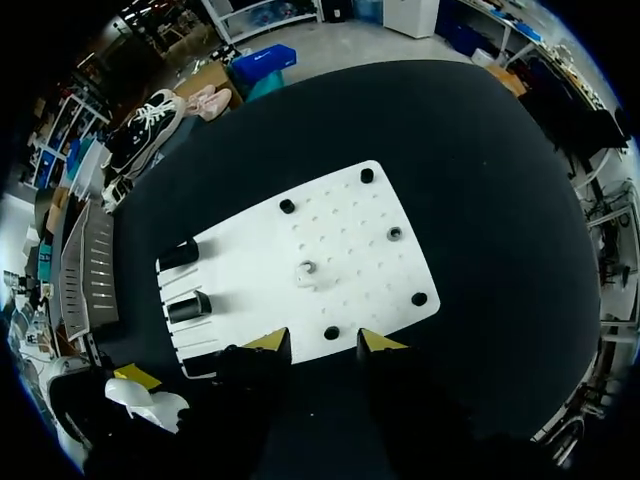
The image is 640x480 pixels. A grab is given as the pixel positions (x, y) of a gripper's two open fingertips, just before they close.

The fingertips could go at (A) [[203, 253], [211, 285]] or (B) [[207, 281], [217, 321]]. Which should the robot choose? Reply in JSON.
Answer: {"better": "B", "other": "finger_hits_object"}

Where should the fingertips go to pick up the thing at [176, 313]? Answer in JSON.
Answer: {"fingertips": [[190, 289], [202, 328]]}

